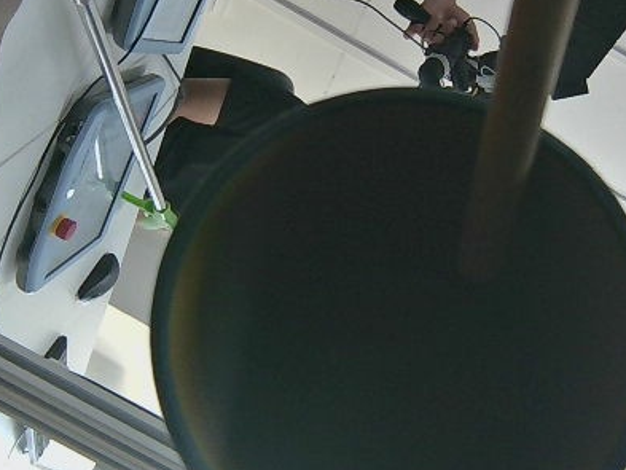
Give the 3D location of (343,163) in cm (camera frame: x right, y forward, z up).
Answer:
(0.5, 13.0, 1.3)

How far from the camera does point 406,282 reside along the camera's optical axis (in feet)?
0.463

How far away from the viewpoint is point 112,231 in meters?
1.398

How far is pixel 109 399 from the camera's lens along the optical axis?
0.632 meters

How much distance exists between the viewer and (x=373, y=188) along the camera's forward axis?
13.3 centimetres

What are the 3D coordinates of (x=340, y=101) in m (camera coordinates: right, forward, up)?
(0.005, 0.123, 0.022)

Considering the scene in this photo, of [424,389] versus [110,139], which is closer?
[424,389]

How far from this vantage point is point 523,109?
0.107m

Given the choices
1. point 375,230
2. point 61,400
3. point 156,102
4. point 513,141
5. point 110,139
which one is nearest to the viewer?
point 513,141

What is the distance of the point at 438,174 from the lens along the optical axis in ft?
0.426

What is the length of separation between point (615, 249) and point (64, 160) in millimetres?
876

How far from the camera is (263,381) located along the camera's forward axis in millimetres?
139

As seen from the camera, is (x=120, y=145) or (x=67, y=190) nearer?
(x=67, y=190)

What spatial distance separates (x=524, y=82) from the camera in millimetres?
104

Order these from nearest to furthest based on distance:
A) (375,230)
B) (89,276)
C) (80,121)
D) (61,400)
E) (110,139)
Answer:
1. (375,230)
2. (61,400)
3. (80,121)
4. (110,139)
5. (89,276)

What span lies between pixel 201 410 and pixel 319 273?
0.108 feet

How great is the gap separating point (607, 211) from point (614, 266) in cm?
1.1

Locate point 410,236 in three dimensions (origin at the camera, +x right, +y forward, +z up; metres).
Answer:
(0.018, 0.138, 0.000)

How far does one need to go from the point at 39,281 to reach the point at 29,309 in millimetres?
163

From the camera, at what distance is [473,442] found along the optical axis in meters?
0.139

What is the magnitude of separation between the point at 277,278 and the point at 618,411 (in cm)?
6.6

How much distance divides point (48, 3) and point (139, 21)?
144 mm

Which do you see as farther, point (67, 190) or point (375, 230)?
point (67, 190)
